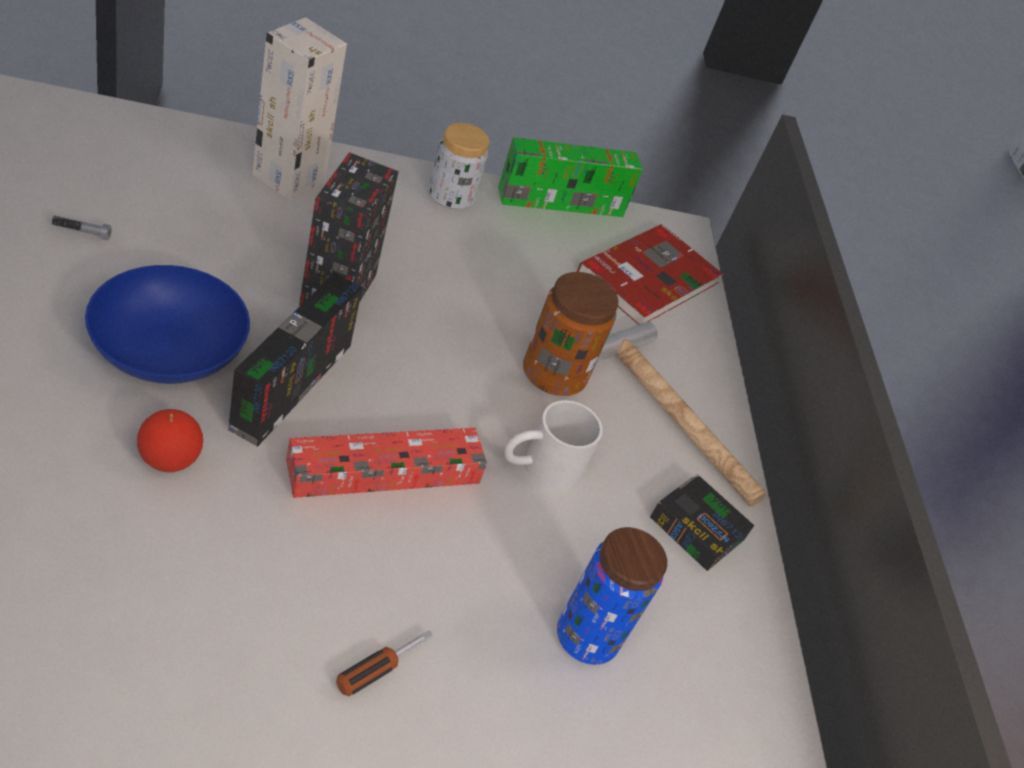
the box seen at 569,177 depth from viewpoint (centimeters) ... 152
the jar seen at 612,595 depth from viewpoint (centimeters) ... 98
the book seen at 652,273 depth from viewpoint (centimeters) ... 149
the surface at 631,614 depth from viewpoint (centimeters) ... 100
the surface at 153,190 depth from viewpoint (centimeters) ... 138
